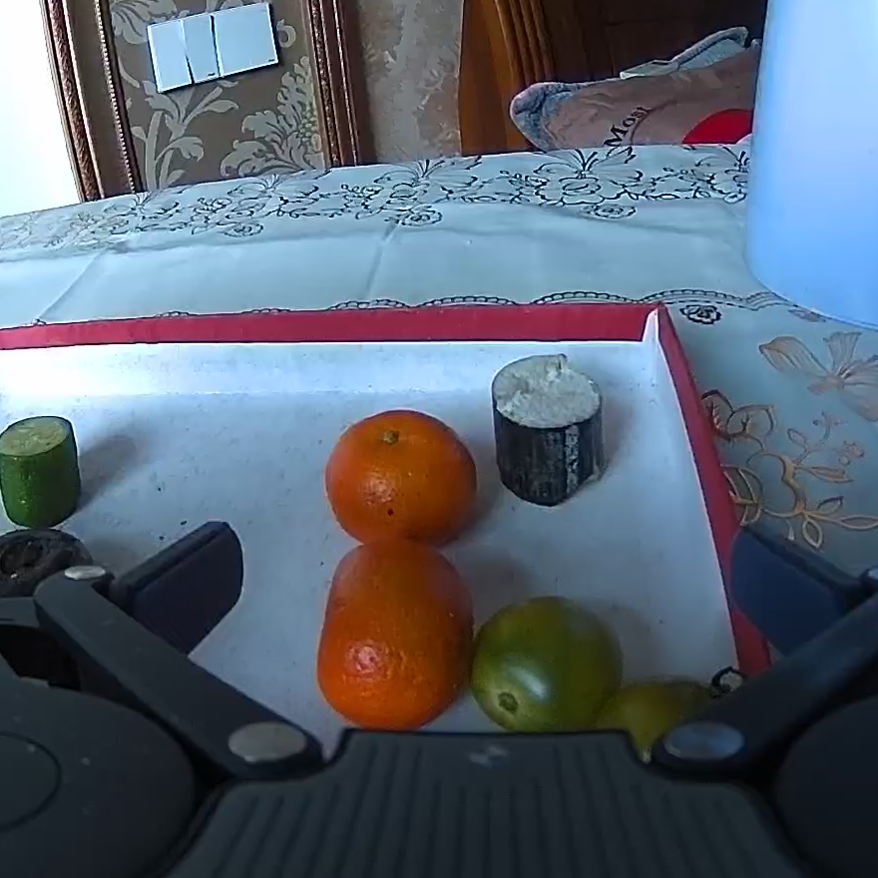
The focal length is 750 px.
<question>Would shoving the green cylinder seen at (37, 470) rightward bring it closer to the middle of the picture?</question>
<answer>Yes</answer>
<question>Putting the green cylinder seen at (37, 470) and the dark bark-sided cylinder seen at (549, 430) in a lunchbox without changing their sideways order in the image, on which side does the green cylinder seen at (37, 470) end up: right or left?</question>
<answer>Left</answer>
